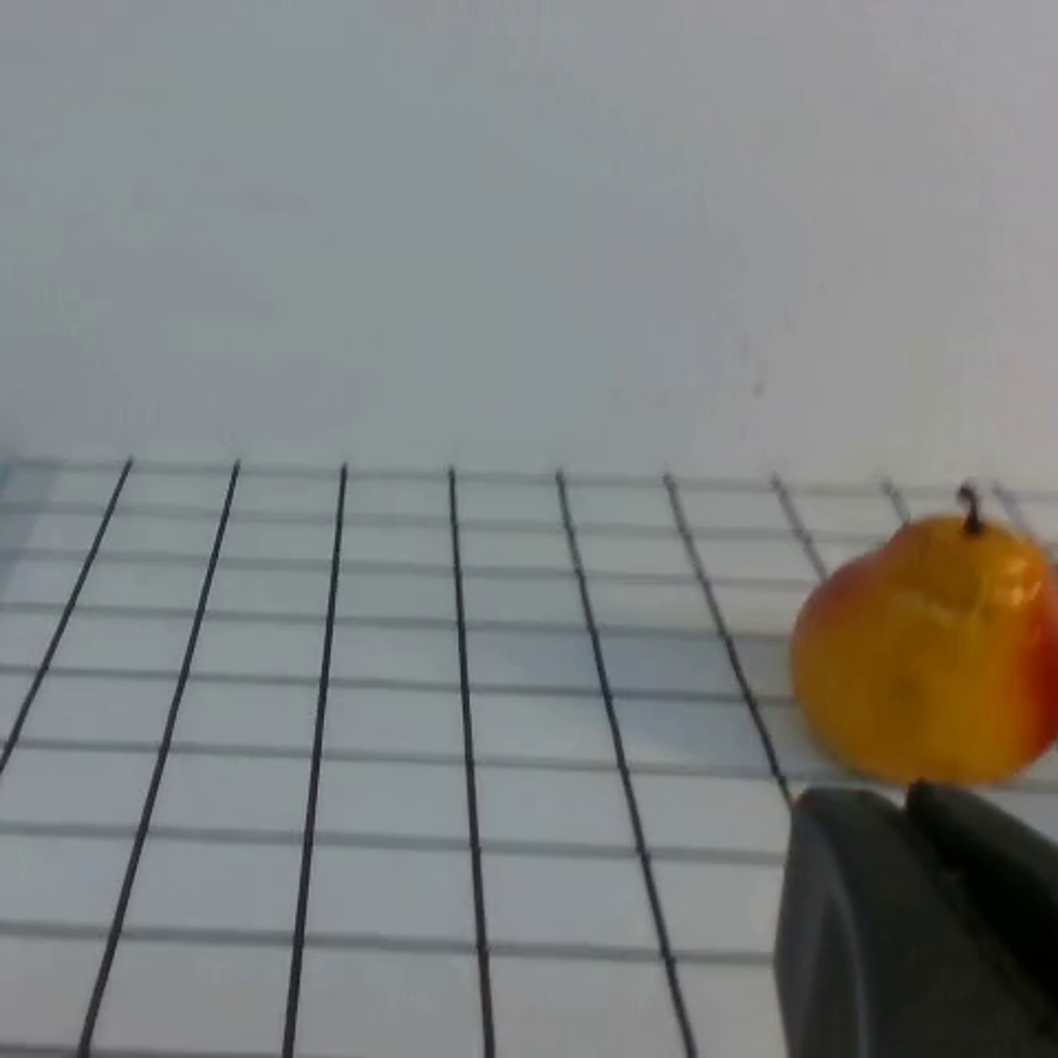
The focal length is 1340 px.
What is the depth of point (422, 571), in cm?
47.1
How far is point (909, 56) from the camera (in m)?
0.45
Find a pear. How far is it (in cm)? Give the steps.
Position in the image: (935, 651)
Opposite edges: (869, 551), (1015, 774)
Span in the image = √((1015 − 869)² + (774 − 551)²) = 267 px
True span ≈ 7.1 cm
Distance = focal length × true span / span in the image = 1340 × 7.1 / 267 = 35.6 cm
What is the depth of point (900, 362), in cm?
51.0
